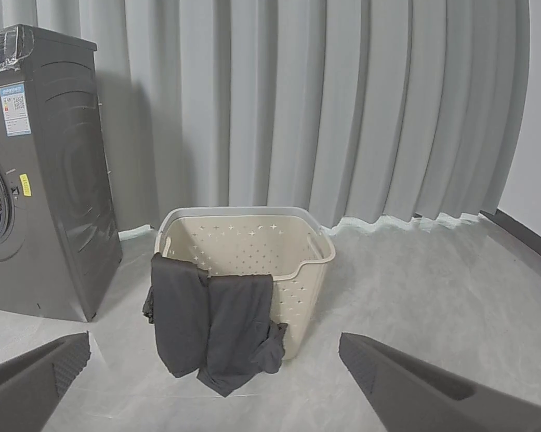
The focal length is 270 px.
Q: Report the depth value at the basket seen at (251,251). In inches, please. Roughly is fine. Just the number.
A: 31
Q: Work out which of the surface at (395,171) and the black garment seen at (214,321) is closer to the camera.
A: black garment seen at (214,321)
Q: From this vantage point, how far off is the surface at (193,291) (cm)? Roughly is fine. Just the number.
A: 48
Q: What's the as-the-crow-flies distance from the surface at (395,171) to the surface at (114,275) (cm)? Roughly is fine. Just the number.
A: 139
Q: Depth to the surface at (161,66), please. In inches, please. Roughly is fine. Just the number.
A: 34
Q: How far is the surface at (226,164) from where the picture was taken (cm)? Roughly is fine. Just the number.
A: 115
